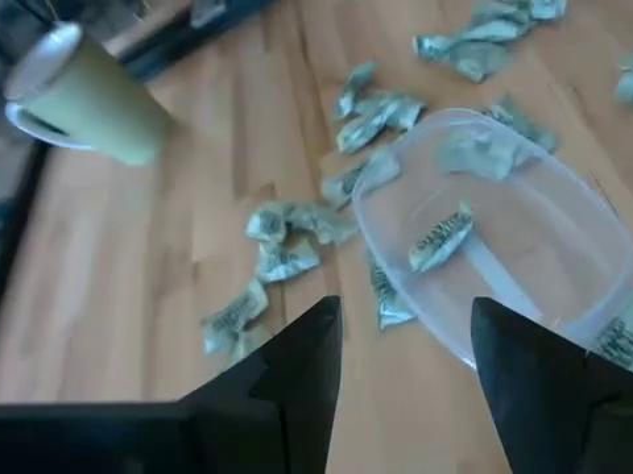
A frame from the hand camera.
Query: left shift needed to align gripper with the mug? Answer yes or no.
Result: Yes
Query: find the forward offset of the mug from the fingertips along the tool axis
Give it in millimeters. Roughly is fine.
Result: 309
